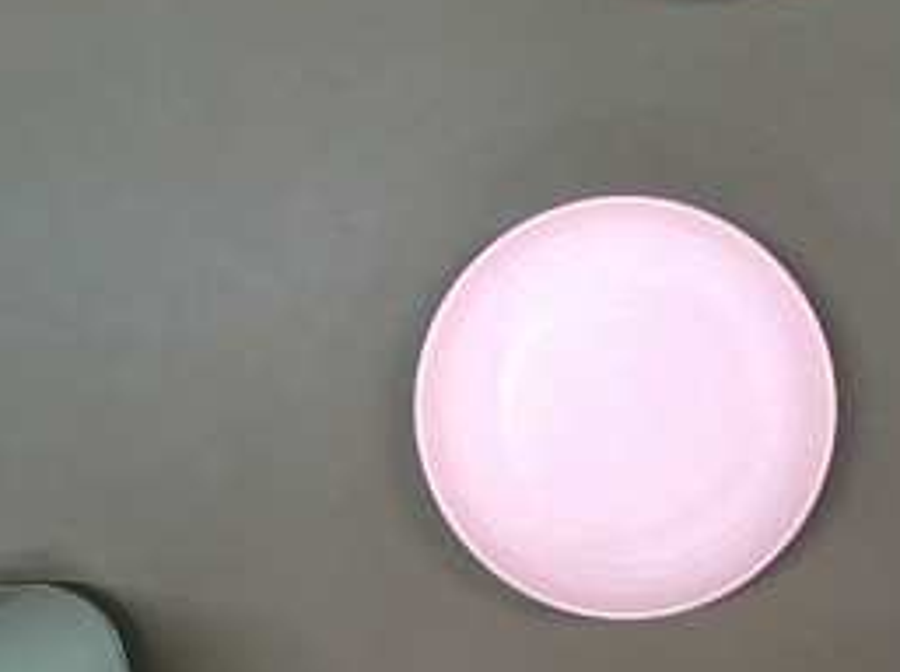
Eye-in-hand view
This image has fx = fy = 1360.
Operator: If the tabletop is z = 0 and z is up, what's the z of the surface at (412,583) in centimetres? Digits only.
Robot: 0.0
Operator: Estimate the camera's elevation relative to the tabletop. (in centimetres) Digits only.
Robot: 66.3
